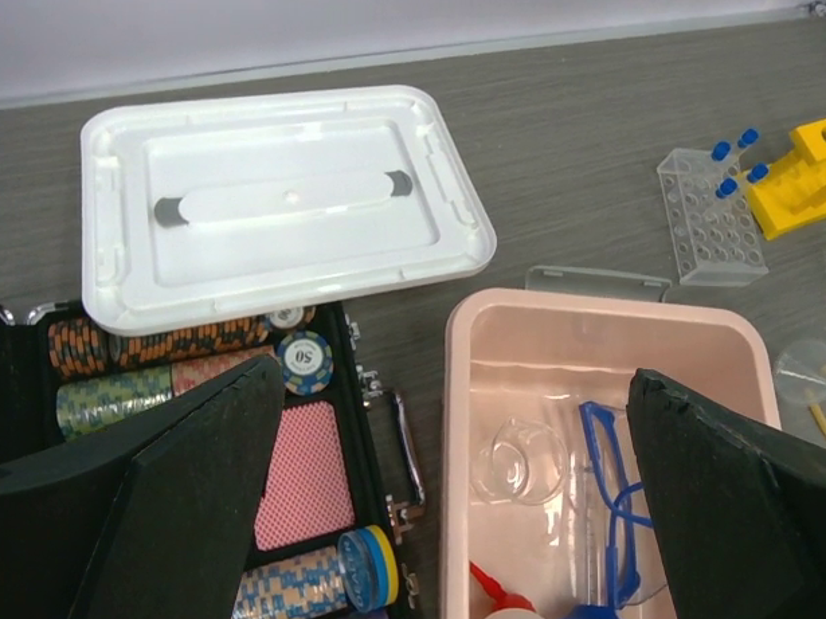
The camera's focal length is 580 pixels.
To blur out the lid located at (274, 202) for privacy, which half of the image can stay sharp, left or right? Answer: right
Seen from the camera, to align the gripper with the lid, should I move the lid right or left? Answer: right
